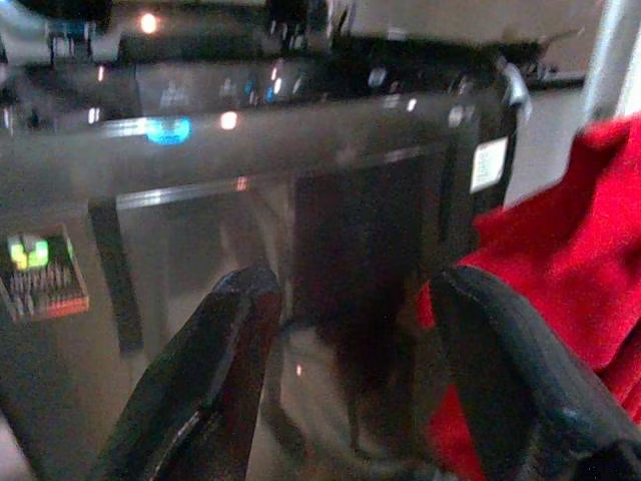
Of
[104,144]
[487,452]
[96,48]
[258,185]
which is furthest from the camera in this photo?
[96,48]

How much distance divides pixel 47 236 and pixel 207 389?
0.738 feet

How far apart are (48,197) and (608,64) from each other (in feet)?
1.761

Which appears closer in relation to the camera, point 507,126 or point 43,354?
point 43,354

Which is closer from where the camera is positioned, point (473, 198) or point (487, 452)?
point (487, 452)

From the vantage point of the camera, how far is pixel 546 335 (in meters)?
0.067

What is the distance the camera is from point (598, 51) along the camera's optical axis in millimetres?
441

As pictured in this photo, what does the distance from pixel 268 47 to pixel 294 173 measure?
16.94 inches

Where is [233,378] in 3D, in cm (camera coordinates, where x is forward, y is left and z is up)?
(6.6, 1.5, -2.2)

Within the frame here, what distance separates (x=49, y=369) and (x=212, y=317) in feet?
0.839

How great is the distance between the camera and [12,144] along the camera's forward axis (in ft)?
0.706

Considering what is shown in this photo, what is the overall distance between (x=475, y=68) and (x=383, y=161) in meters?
0.201

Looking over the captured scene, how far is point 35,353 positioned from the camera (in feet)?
0.836

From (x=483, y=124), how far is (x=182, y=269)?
319 mm

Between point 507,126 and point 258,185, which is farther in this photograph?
point 507,126

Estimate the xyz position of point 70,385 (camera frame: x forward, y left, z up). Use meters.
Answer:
(0.274, 0.172, -0.097)

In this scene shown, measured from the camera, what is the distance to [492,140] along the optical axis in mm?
425

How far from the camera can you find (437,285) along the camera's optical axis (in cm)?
9.8

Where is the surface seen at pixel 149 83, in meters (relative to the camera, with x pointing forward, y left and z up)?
(0.575, 0.247, 0.225)

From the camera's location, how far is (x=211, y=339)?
0.226 feet

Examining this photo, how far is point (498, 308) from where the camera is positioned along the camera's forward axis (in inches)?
2.90

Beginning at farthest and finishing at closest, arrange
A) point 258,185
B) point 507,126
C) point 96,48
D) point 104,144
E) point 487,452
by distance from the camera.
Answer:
point 96,48 → point 507,126 → point 258,185 → point 104,144 → point 487,452

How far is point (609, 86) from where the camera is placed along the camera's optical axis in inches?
17.37
